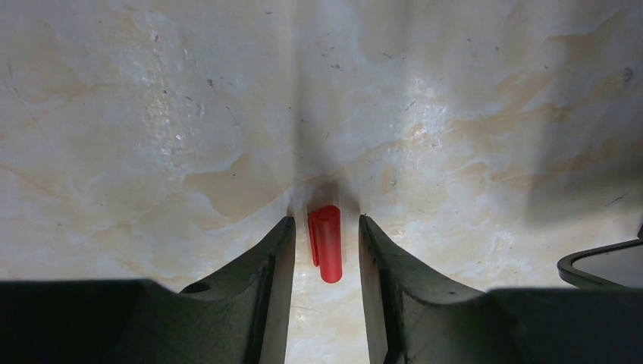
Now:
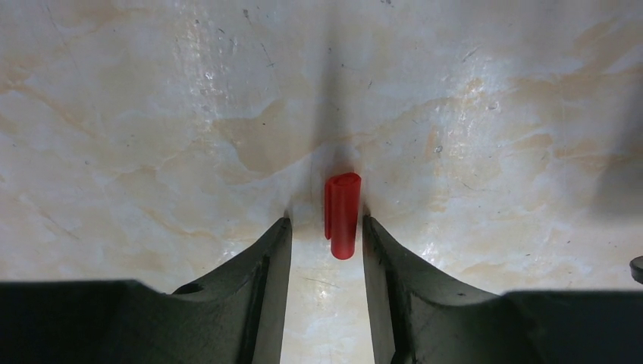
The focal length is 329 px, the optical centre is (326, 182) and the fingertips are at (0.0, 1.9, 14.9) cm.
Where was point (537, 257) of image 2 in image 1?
[487, 263]
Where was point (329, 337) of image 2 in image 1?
[311, 357]
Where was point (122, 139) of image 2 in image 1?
[96, 200]
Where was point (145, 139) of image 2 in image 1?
[119, 198]
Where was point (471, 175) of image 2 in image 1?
[423, 201]
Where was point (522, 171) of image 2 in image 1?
[465, 194]
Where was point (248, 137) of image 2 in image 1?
[220, 187]
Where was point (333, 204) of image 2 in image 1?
[317, 235]
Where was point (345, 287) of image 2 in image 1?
[322, 309]
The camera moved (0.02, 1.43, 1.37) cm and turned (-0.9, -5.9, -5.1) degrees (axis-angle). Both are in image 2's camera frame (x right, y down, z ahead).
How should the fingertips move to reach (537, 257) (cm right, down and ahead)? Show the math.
Same point in image 1: (487, 263)
Lens distortion: small
Without the rotation = (487, 263) rotated by (0.9, 5.9, 5.1) degrees = (522, 278)
Disparity in y = 278 - 257 = 21 px
Pixels from centre = 278 - 182 = 96 px
Depth = (focal length · move down - pixels from centre · move ahead) / disparity = (329 · 1.43 - 96 · 1.37) / 21 = (470.47 - 131.52) / 21 = 338.95 / 21 = 16.1 cm
Right of the camera ≈ 10.5 cm
Down from the camera ≈ 3.7 cm
From the fingertips = (right, down, depth) - fingertips = (10.5, 3.7, 16.1) - (0.0, 1.9, 14.9) = (10.5, 1.8, 1.2) cm
Between the fingers? no
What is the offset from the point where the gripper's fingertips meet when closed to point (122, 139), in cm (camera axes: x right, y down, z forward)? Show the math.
Same point in image 1: (96, 200)
Lens distortion: small
Without the rotation = (96, 200) rotated by (0.9, 5.9, 5.1) degrees = (143, 176)
Disparity in y = 176 - 139 = 37 px
Pixels from centre = 176 - 182 = -6 px
Depth = (focal length · move down - pixels from centre · move ahead) / disparity = (329 · 1.43 - (-6) · 1.37) / 37 = (470.47 - (-8.22)) / 37 = 478.69 / 37 = 12.9 cm
Right of the camera = (x - centre x) · depth / focal length = (122 - 326) · 12.9 / 329 = -8.0 cm
Down from the camera = (y - centre y) · depth / focal length = (139 - 182) · 12.9 / 329 = -1.7 cm
From the fingertips = (right, down, depth) - fingertips = (-8.0, -1.7, 12.9) - (0.0, 1.9, 14.9) = (-8.0, -3.6, -2.0) cm
Between the fingers? no
